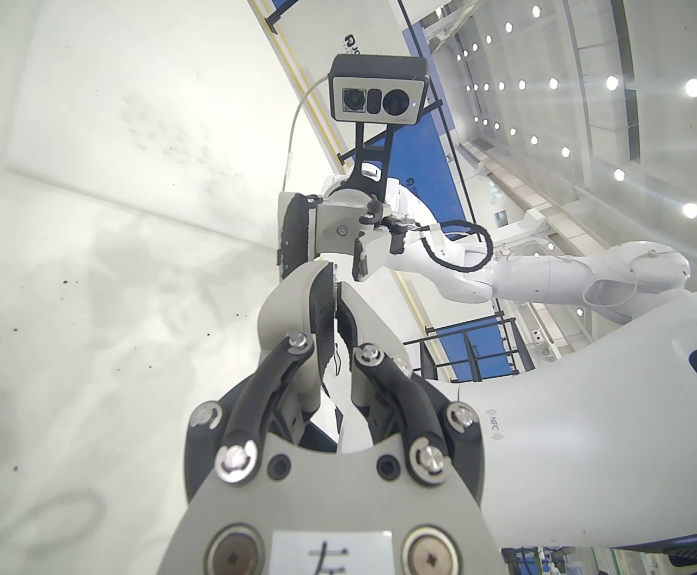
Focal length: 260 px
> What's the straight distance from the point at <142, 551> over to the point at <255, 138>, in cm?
Looks like 46.2 centimeters.
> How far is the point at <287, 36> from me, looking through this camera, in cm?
Depth: 236.7 centimeters.
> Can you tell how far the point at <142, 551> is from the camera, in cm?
Looks like 14.8 centimeters.
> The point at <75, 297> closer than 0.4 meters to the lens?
Yes.
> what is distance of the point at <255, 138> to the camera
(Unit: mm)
I'd say 386 millimeters.
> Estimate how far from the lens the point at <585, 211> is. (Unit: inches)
193.4 inches from the camera.
